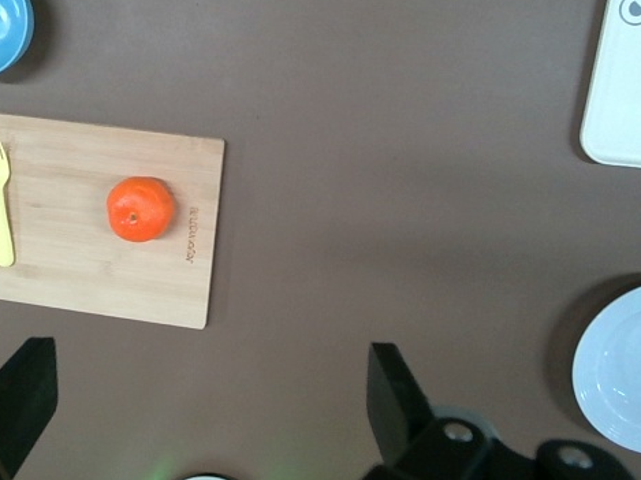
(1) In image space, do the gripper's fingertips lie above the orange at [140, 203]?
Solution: no
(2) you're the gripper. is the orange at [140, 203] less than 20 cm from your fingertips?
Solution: no
